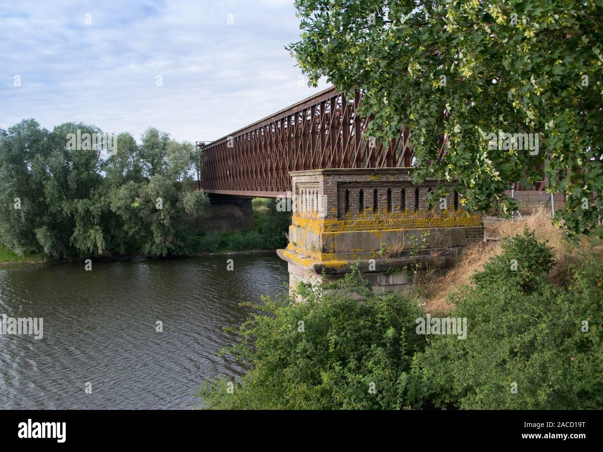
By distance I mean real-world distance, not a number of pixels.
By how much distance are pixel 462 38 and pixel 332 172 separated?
3.55m

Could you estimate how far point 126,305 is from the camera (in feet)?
83.9

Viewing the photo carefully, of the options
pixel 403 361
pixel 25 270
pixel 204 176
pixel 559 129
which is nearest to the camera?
pixel 559 129

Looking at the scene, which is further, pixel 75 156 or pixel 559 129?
pixel 75 156

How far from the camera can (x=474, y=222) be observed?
10.3 m

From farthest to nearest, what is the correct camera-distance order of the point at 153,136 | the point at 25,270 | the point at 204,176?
the point at 204,176
the point at 153,136
the point at 25,270

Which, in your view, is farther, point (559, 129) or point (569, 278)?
point (569, 278)

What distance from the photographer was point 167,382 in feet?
51.2

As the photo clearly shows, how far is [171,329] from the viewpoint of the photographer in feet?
69.2

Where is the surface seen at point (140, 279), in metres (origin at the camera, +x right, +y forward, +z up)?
(-10.45, 33.07, -3.49)

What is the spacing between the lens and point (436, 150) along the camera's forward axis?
8.80 meters

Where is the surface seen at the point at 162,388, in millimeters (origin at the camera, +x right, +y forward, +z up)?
(-4120, 15135, -4830)

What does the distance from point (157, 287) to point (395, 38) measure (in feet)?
82.7

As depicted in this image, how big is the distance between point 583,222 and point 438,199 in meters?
2.86

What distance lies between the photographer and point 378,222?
976 cm

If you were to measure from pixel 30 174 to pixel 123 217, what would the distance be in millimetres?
8015

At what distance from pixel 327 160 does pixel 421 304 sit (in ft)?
63.9

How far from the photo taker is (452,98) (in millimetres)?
7679

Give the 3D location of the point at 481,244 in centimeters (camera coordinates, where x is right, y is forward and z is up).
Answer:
(361, 1021, -37)

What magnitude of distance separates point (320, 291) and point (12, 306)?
2285 centimetres

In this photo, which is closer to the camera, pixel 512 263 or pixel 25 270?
pixel 512 263

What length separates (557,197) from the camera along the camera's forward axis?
15.0 m

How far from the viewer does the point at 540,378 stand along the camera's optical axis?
569cm
